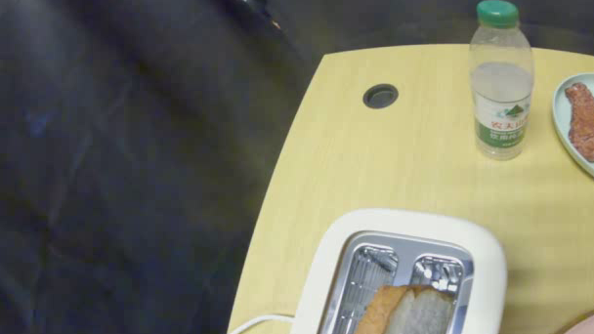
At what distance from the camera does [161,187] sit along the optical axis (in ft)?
1.886

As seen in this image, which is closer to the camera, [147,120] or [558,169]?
[558,169]

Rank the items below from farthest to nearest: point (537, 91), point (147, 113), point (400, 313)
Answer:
1. point (147, 113)
2. point (537, 91)
3. point (400, 313)

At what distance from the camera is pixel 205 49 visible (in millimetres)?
584

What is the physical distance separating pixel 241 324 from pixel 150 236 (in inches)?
11.03

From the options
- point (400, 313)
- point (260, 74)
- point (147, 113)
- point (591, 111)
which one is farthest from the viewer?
point (260, 74)

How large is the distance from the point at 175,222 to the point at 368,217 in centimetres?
49.4

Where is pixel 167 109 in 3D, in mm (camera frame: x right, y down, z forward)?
(-246, -133, 566)

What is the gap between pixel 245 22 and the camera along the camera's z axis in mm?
619

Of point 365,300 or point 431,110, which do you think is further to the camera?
point 431,110

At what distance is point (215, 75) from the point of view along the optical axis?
0.615 metres

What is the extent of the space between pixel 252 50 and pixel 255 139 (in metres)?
0.227

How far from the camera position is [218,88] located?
62.6 cm

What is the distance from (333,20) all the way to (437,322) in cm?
67.7

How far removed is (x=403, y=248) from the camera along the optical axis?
18.4 centimetres

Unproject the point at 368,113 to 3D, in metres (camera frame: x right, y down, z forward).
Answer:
(0.110, -0.101, 0.502)

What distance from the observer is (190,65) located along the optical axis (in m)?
0.576

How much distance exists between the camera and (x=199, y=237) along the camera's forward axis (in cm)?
64.1

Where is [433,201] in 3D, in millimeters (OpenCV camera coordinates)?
(163, 44, 360)

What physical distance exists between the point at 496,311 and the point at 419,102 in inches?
15.78

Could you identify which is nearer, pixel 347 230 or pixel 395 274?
pixel 395 274

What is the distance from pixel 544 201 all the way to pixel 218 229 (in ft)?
1.982

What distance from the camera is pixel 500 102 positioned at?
254 mm
